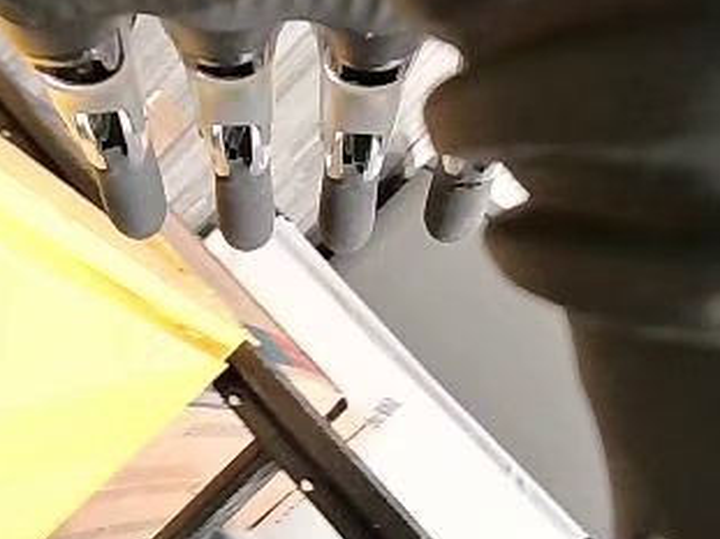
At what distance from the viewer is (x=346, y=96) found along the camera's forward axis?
15.0 cm

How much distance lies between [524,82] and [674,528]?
3.8 centimetres

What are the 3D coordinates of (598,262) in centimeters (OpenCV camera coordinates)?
(1.8, 0.0, 5.6)

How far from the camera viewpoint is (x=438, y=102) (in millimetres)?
68

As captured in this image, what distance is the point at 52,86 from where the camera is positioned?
0.422 ft

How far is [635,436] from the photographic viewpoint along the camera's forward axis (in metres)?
0.059

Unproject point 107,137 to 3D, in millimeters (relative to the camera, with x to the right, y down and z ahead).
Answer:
(-55, -28, 153)

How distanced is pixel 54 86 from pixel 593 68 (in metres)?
0.107

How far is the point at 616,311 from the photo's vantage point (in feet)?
0.182

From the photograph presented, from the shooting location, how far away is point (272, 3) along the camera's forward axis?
94 mm

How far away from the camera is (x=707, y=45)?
0.046m

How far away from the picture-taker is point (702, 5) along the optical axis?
0.150 ft

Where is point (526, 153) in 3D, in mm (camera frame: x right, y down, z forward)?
(13, -9, 58)

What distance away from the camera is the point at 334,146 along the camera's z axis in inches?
6.69
